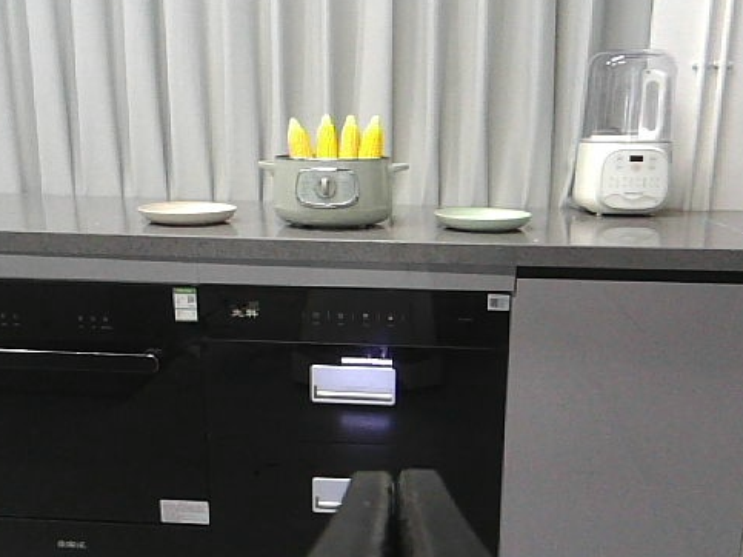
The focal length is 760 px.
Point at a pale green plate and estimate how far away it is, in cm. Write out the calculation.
Pixel: (485, 220)
Edge pixels: (437, 220), (529, 220)
Span in the image = 529 - 437 = 92 px
Actual span ≈ 18.1 cm
Distance = focal length · actual span / span in the image = 760 · 18.1 / 92 = 149.5 cm
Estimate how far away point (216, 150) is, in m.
2.023
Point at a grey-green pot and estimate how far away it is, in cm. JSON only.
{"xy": [333, 196], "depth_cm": 145.2}
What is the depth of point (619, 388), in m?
1.427
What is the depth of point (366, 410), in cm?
148.0
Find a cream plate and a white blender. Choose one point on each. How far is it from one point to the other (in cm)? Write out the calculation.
Cream plate: at (185, 214), depth ≈ 149.6 cm
White blender: at (626, 133), depth ≈ 177.1 cm
Difference across the image ≈ 97.1 cm
Depth difference = 177.1 - 149.6 = 27.5 cm
Straight-line distance = √(difference across the image² + depth difference²) = √(97.1² + 27.5²) = 100.9 cm
